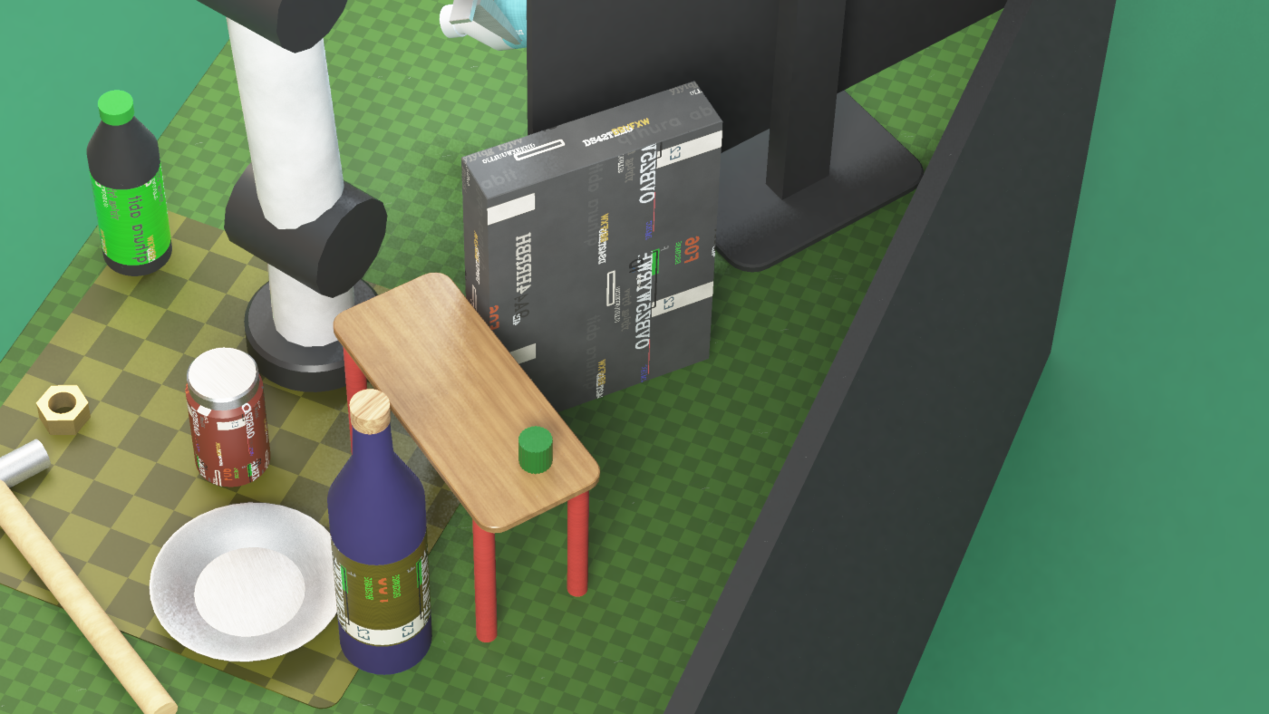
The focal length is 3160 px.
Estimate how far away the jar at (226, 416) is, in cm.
259.3
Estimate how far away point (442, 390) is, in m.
2.541
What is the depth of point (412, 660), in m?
2.571
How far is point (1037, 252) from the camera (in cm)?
321.0
